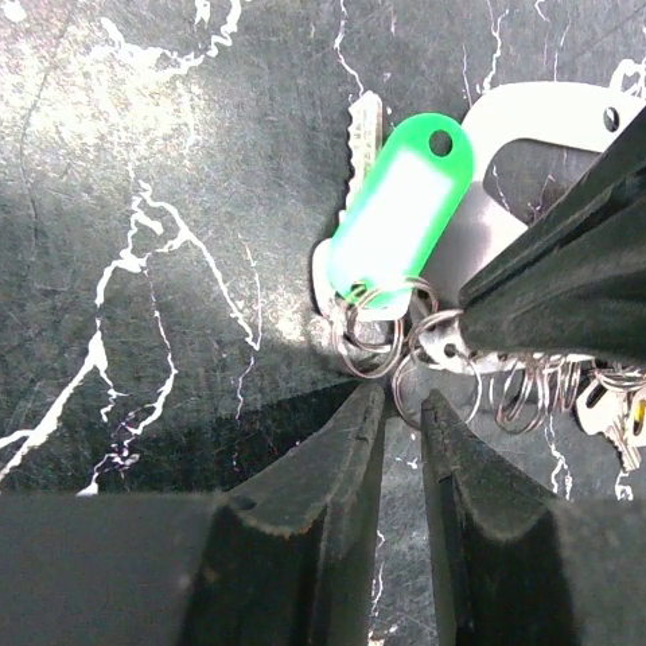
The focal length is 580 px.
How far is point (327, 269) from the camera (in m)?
0.137
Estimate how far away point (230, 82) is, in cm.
11.8
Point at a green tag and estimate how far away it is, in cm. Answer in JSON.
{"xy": [416, 185], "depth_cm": 13.2}
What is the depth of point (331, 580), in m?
0.067
